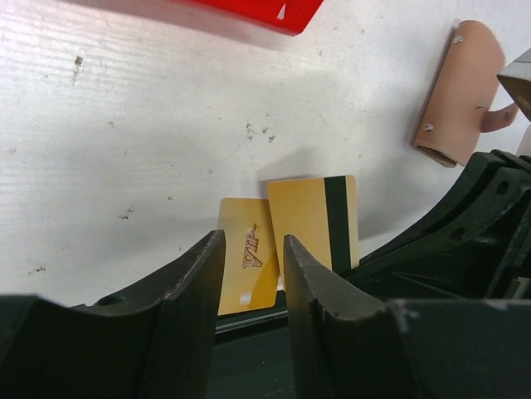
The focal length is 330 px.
To get my fingers lined up with the gold credit card near [251, 262], which way and how far do I move sideways?
Answer:
0.4 cm left
left or right to line up w/ the brown holder near [458, 114]?
Answer:
right
How far past the fingertips, in the pointing direction, is the gold credit card near [251, 262]?
Answer:
approx. 3.3 cm
How far should the end effector advance along its axis to be level with the brown holder near [458, 114]?
Answer:
approx. 15.7 cm
